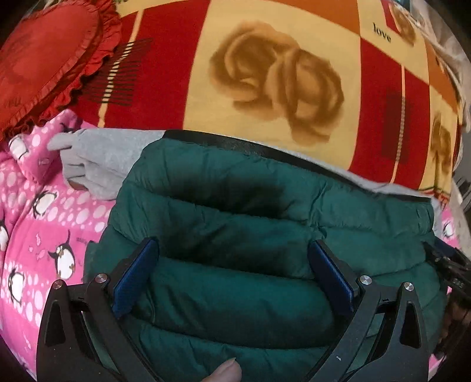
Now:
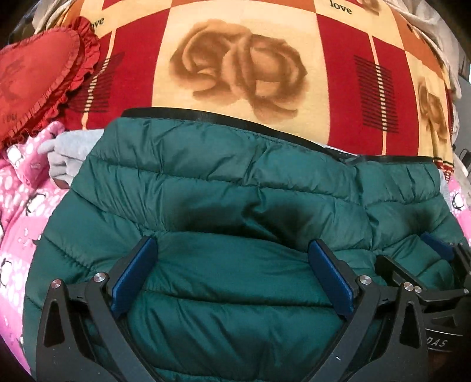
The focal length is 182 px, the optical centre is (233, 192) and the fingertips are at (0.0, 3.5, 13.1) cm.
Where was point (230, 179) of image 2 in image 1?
[297, 221]
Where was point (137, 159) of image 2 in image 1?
[195, 193]
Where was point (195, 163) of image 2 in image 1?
[266, 203]
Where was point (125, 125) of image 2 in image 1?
[176, 150]
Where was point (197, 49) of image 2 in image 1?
[241, 54]
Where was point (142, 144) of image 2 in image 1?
[201, 176]
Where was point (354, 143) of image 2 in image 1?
[370, 170]
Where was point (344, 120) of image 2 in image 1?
[366, 149]
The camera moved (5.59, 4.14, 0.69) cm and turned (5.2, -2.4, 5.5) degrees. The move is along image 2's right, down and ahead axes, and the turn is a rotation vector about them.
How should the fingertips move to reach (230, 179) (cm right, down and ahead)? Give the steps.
Match in image 1: (297, 221)
Lens distortion: small
Corrected for the turn = (297, 221) rotated by (-5.2, 2.4, -5.5) degrees = (310, 232)
Parallax in x = 310 − 230 = 80 px
Pixels from centre = 310 − 233 = 77 px
Depth = (focal length × move right − pixels from centre × move ahead) / parallax = (182 × 5.59 − 77 × 0.69) / 80 = (1017.38 − 53.13) / 80 = 964.25 / 80 = 12.1 cm
Right of the camera = (x − centre x) × depth / focal length = (230 − 233) × 12.1 / 182 = -0.2 cm
Down from the camera = (y − centre y) × depth / focal length = (179 − 192) × 12.1 / 182 = -0.9 cm
From the fingertips = (right, down, depth) − fingertips = (-0.2, -0.9, 12.1) − (0.0, 3.5, 13.1) = (-0.2, -4.4, -1.0) cm
Is that point where the fingertips would close? no
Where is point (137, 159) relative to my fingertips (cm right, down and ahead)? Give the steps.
Match in image 1: (195, 193)
Lens distortion: too large to triangulate
Depth by eye ≈ 12.4 cm
Right of the camera ≈ -7.3 cm
Down from the camera ≈ -2.5 cm
From the fingertips = (right, down, depth) − fingertips = (-7.3, -2.5, 12.4) − (0.0, 3.5, 13.1) = (-7.3, -6.0, -0.7) cm
Is that point where the fingertips would close? no
